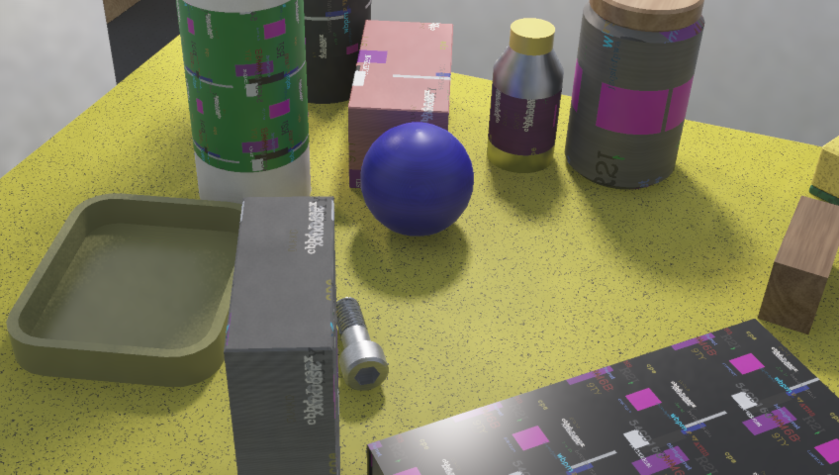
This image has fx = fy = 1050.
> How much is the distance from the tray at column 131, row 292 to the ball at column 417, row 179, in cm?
18.4 centimeters.
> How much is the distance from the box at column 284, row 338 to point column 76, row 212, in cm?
34.0 centimeters.
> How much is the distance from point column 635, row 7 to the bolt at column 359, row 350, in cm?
27.9 centimeters.
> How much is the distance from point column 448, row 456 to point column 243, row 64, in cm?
26.6 centimeters.
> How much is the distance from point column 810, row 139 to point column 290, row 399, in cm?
92.9 centimeters.
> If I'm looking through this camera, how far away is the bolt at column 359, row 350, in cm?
56.4 centimeters.
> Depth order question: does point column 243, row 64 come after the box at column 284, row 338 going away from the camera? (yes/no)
Yes.
